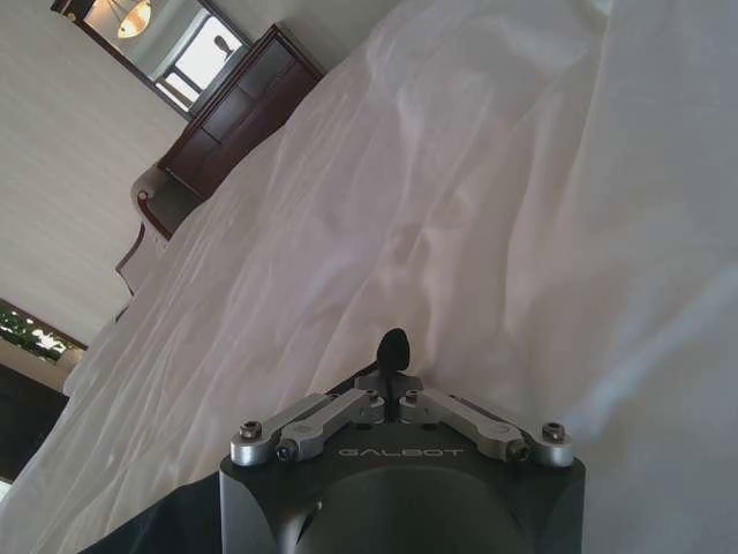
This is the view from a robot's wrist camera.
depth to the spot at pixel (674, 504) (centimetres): 12
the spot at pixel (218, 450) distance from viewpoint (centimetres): 33
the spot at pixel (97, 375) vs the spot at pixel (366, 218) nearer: spot at pixel (366, 218)
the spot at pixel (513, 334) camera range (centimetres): 20
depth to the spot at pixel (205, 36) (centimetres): 293
